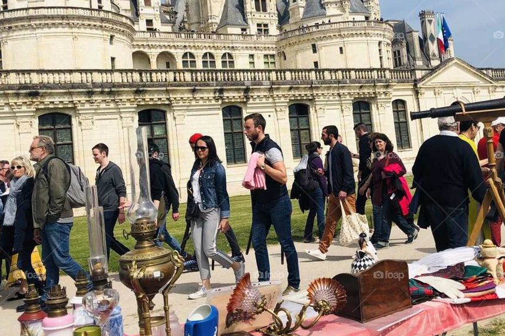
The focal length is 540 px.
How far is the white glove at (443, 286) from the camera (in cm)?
328.2
